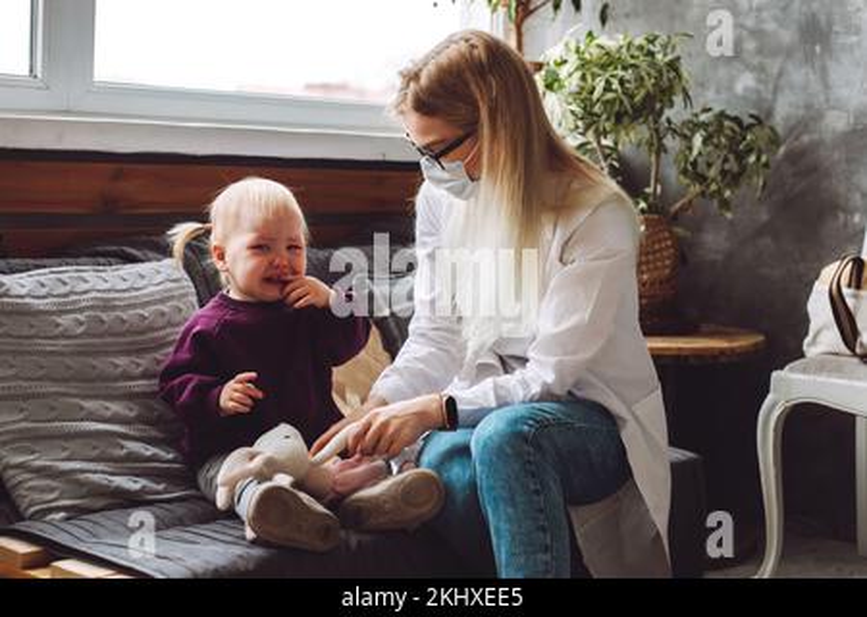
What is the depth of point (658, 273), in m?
3.232
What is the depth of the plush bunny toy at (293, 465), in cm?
203.9
